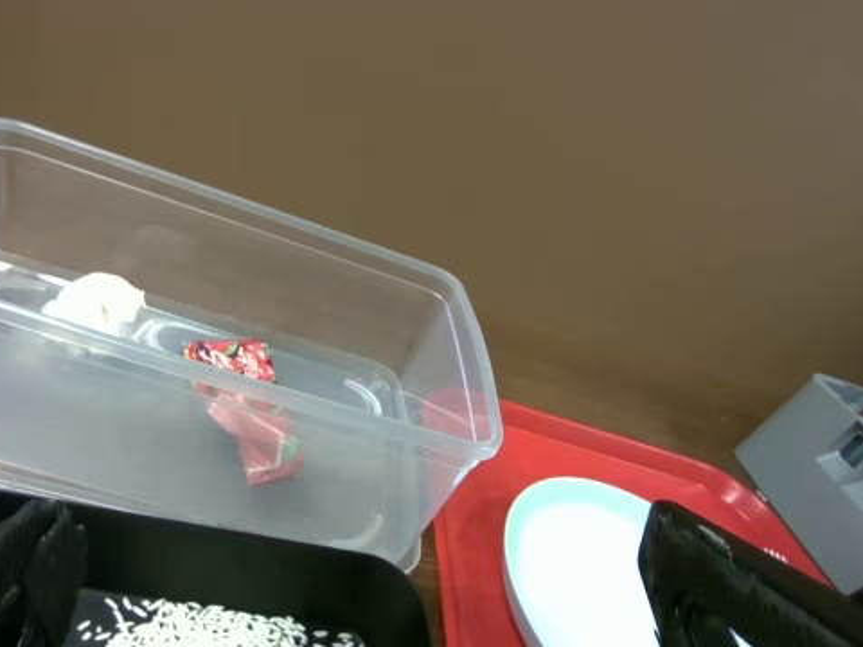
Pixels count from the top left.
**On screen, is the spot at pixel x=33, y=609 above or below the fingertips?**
Below

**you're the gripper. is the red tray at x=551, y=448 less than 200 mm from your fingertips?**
Nope

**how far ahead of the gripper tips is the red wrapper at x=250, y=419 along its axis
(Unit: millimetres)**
126 mm

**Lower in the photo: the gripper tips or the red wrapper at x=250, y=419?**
The gripper tips

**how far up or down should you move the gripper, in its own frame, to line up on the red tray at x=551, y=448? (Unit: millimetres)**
209 mm down

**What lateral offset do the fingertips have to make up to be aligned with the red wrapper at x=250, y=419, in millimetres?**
45 mm left

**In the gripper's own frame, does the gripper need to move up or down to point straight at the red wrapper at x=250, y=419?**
Down

